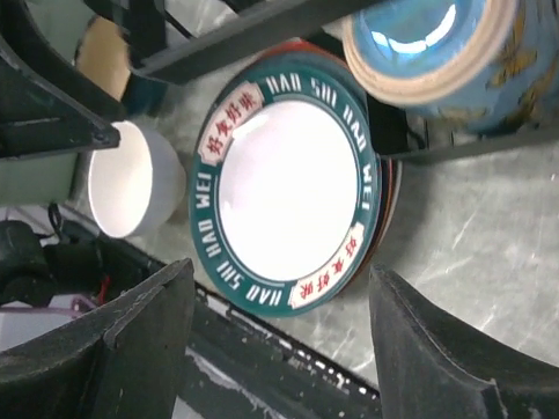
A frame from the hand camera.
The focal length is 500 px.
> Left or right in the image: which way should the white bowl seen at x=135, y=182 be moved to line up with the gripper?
right
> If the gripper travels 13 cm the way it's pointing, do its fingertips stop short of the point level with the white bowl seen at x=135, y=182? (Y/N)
Y.
